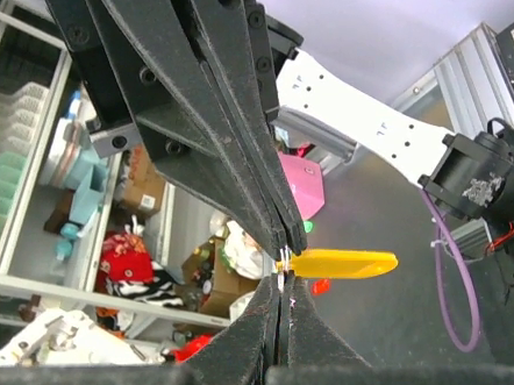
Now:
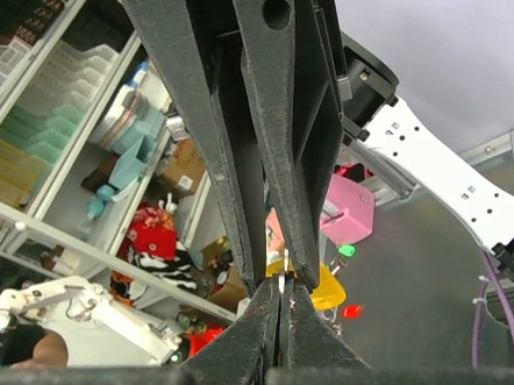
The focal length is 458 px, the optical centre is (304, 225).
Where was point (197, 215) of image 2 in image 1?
[167, 231]
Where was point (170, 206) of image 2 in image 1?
[137, 229]
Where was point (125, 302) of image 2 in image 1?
[117, 335]
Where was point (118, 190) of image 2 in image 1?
[81, 225]
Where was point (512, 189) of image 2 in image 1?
[446, 123]
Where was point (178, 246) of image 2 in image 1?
[154, 266]
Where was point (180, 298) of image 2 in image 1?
[170, 317]
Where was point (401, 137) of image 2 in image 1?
[308, 88]
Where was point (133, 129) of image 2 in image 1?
[81, 161]
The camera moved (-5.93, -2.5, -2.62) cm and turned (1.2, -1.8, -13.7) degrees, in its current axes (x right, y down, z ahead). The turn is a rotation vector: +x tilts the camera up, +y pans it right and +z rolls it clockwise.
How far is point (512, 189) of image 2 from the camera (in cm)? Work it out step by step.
Match in image 1: (446, 123)
Lens distortion: small
Corrected for the turn = (446, 123) rotated by (-1.2, 1.8, 13.7) degrees = (480, 170)
Disparity in x = 480 - 512 = -32 px
Pixels from centre = 480 - 304 = 176 px
Depth = (focal length * move right - pixels from centre * move ahead) / disparity = (458 * (-5.93) - 176 * (-2.62)) / (-32) = (-2715.94 - (-461.12)) / (-32) = -2254.82 / (-32) = 70.5 cm
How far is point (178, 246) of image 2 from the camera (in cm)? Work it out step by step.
Match in image 1: (154, 266)
Lens distortion: small
Corrected for the turn = (154, 266) rotated by (-1.2, 1.8, 13.7) degrees = (163, 240)
Disparity in x = 163 - 178 = -15 px
Pixels from centre = 163 - 304 = -141 px
Depth = (focal length * move right - pixels from centre * move ahead) / disparity = (458 * (-5.93) - (-141) * (-2.62)) / (-15) = (-2715.94 - 369.42) / (-15) = -3085.36 / (-15) = 205.7 cm
